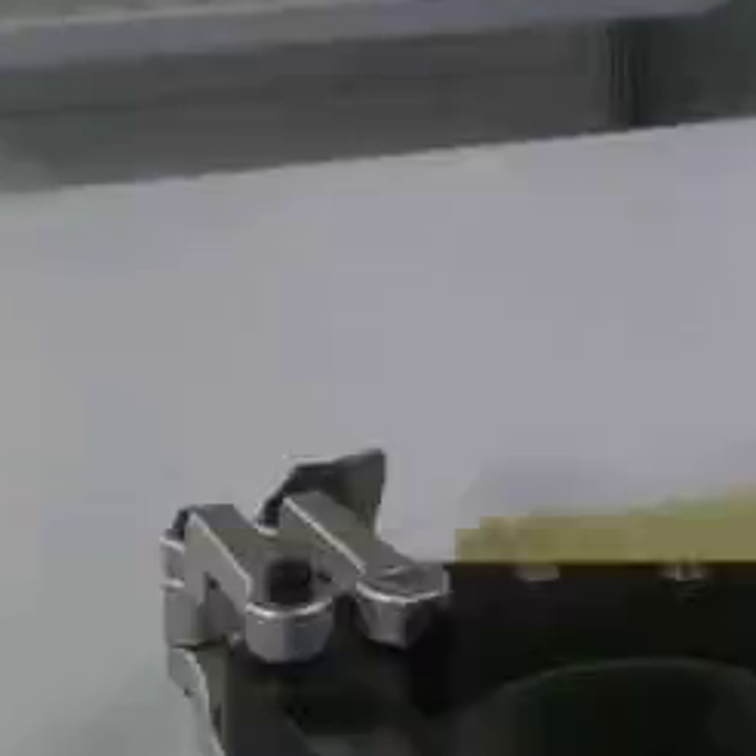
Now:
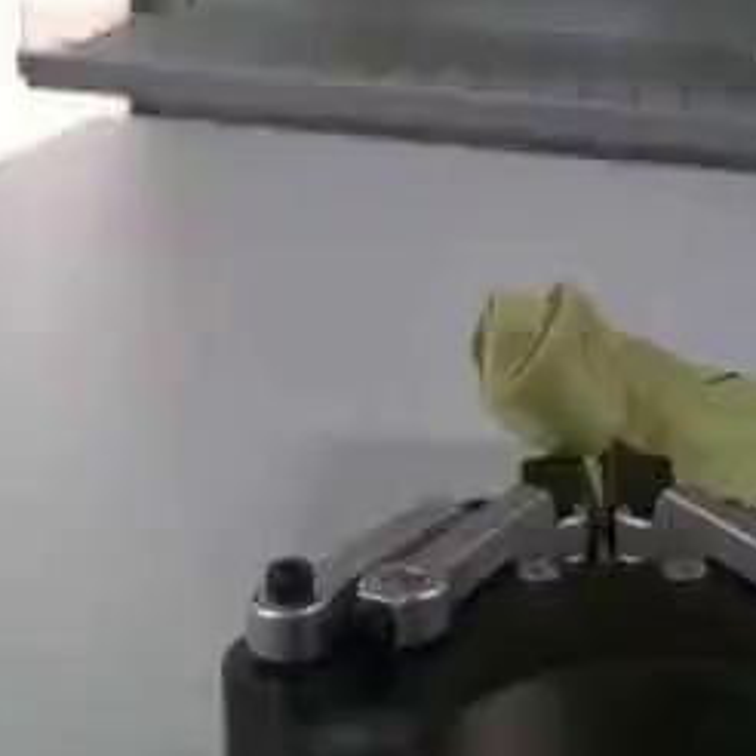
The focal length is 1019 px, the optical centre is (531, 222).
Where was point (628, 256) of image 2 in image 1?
[565, 361]
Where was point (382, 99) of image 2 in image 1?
[152, 32]
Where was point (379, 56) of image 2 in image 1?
out of view
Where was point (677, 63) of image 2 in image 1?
out of view
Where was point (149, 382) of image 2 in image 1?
out of view
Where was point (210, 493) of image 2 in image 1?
out of view
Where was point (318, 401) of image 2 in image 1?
out of view
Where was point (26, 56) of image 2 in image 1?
out of view
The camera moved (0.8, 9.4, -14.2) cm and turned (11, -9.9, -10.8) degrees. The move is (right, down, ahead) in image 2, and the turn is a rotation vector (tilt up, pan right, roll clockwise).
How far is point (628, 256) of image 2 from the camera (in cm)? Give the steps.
Match in image 1: (565, 361)
Lens distortion: small
Without the rotation = (565, 361) rotated by (-11, 9.9, 10.8) degrees = (701, 594)
Shift in y = 594 - 256 = 338 px
Pixels from centre = 594 - 222 = 372 px
Depth = (focal length * move down - pixels from centre * move ahead) / shift = (1019 * 9.4 - 372 * (-14.2)) / 338 = (9578.6 - (-5282.4)) / 338 = 14861 / 338 = 44.0 cm
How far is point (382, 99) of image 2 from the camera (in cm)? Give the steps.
Match in image 1: (152, 32)
Lens distortion: small
Without the rotation = (152, 32) rotated by (-11, 9.9, 10.8) degrees = (369, 186)
Shift in y = 186 - 99 = 87 px
Pixels from centre = 186 - 222 = -36 px
Depth = (focal length * move down - pixels from centre * move ahead) / shift = (1019 * 9.4 - (-36) * (-14.2)) / 87 = (9578.6 - 511.2) / 87 = 9067.4 / 87 = 104.2 cm
